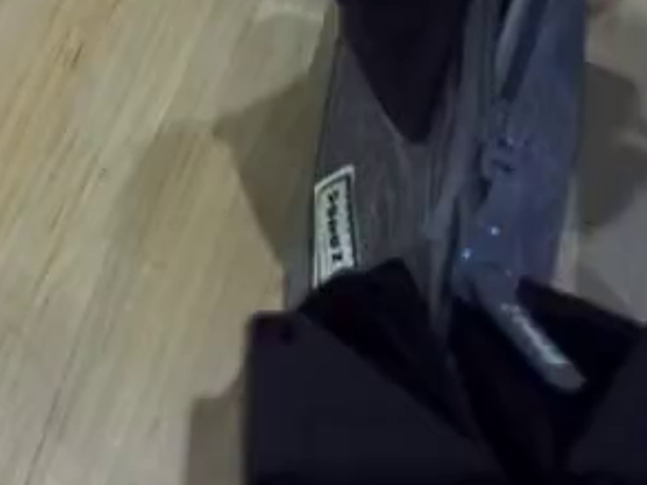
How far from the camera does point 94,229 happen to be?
26.9 cm

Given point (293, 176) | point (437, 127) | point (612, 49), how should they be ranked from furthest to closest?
point (612, 49) > point (293, 176) > point (437, 127)

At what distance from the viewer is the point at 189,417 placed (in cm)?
25.2

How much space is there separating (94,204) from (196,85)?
2.39 inches

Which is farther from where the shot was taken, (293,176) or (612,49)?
(612,49)

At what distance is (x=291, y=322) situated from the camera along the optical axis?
15.7 centimetres

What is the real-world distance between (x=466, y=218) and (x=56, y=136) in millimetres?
163

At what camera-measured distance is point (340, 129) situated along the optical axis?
0.222m

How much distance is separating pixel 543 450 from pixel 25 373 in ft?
0.556

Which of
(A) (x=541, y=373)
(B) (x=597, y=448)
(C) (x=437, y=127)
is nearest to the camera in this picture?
(B) (x=597, y=448)

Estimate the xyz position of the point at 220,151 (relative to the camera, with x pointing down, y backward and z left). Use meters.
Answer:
(-0.033, -0.288, 0.037)

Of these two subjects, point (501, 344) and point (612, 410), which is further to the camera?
point (501, 344)

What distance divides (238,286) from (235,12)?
112 millimetres

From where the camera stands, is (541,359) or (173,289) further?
(173,289)

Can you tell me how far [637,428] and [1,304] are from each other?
0.194m

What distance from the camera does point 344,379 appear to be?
0.476 ft

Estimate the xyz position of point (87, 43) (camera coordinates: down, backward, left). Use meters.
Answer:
(-0.075, -0.295, 0.089)

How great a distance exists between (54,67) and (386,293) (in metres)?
0.181

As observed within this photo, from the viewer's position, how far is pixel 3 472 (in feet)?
0.776

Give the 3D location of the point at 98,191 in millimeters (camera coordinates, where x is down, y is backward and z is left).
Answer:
(-18, -274, 79)

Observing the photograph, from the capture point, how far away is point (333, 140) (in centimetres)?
22.3

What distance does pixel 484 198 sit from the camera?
184 mm

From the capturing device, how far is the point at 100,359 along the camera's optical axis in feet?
0.833
